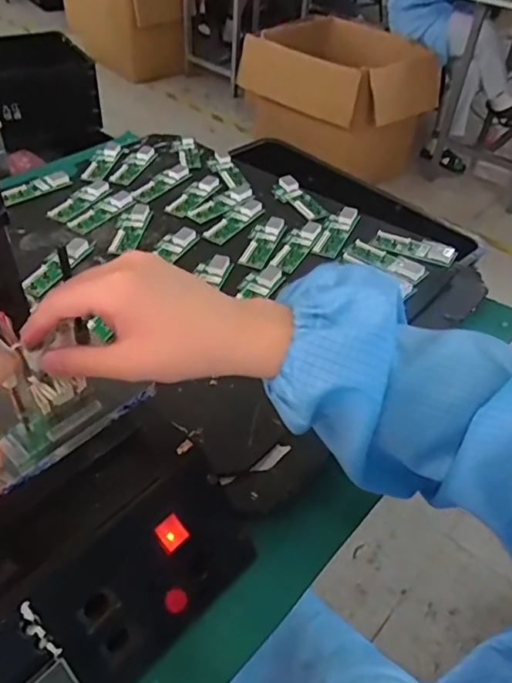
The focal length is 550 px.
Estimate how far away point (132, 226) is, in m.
0.685
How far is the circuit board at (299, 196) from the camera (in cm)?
74.4
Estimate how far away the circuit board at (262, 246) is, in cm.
67.4
